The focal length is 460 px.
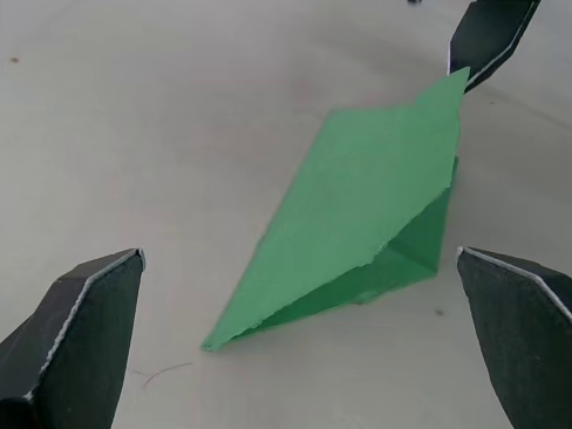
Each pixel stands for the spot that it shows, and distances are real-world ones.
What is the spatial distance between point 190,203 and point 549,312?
15.6 centimetres

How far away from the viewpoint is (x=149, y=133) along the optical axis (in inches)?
8.81

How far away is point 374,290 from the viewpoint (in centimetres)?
19.1

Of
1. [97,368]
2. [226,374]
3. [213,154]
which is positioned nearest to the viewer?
[97,368]

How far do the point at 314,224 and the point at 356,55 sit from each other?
0.144 meters

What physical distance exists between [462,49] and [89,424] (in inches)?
7.90

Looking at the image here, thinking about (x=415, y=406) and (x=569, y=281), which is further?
(x=415, y=406)

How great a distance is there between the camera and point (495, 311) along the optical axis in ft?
0.294

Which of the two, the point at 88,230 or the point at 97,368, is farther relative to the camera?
the point at 88,230

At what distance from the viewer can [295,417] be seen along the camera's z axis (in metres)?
0.155

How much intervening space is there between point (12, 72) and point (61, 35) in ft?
0.130

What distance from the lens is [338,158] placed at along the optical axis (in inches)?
8.92

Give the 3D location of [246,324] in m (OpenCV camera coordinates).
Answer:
(-0.014, 0.040, 0.168)

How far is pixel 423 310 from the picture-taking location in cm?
19.1

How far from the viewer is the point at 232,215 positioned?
0.204 m

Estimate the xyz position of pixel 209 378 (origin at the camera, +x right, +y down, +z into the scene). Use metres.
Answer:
(-0.027, 0.057, 0.157)

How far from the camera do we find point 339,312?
0.183 m

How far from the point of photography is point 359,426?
0.519 feet

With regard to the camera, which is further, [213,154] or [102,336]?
[213,154]

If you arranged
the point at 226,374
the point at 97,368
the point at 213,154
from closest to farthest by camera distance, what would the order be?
the point at 97,368
the point at 226,374
the point at 213,154

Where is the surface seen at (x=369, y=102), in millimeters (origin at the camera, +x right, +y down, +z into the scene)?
(47, -63, 266)

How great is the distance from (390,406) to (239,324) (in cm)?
6.2

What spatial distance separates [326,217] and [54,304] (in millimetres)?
144
